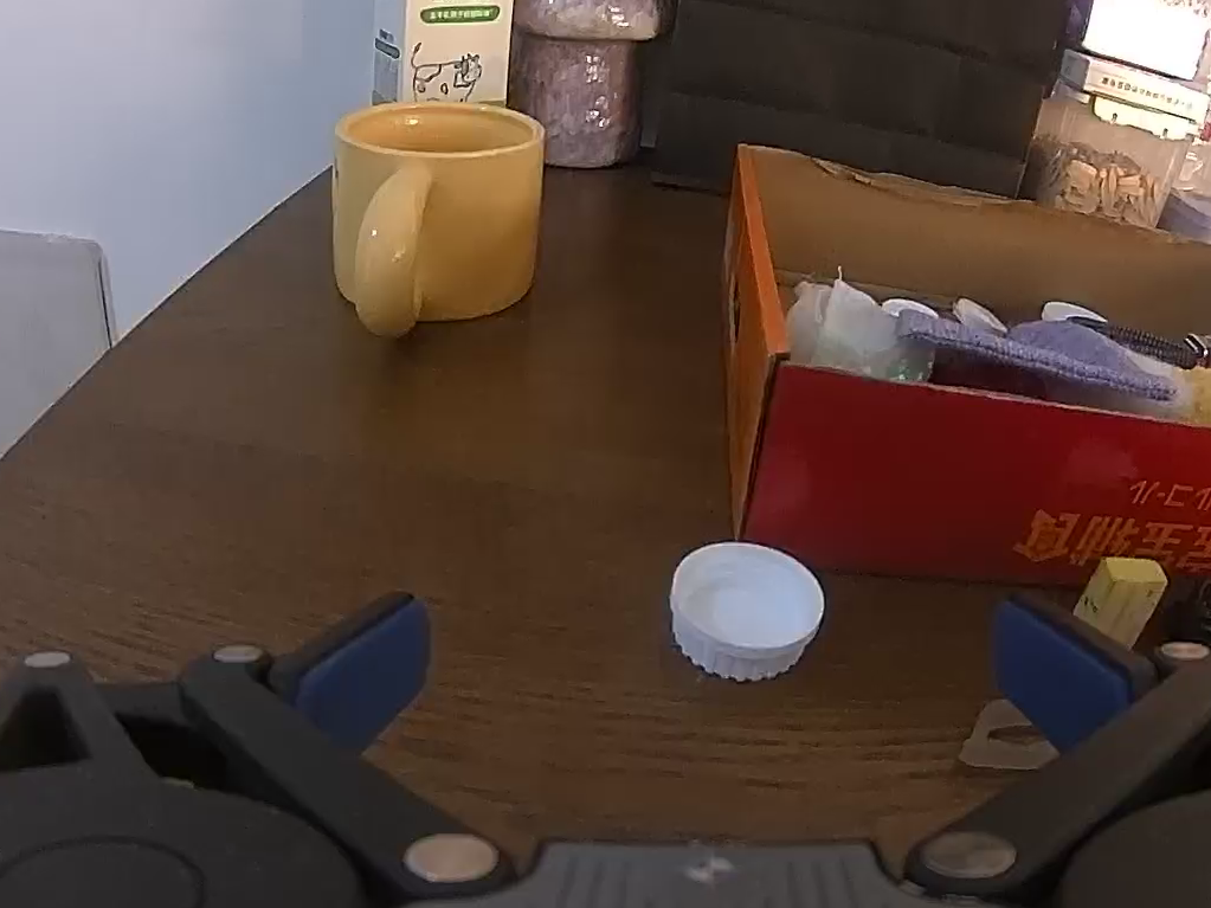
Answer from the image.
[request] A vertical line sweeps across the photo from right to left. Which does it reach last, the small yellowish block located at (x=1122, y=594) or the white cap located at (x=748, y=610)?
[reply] the white cap
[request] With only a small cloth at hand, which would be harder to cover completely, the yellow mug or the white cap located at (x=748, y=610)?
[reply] the yellow mug
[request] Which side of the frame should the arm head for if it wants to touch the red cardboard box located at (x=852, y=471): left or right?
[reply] right
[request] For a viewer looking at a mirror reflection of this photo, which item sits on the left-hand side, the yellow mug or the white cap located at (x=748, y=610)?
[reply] the white cap
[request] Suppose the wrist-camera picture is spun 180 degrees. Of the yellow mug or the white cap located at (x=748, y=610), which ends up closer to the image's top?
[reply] the white cap
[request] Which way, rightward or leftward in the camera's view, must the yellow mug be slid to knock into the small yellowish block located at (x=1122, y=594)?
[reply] rightward
